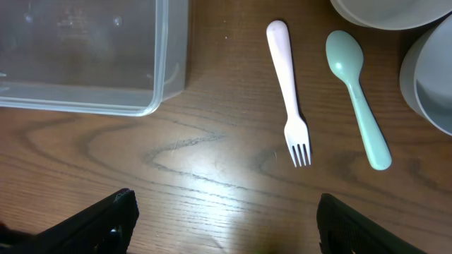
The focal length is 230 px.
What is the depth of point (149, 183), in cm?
30.7
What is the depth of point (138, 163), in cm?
30.3
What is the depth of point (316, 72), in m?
0.247
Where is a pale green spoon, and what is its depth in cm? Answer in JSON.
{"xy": [344, 52], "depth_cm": 23.1}
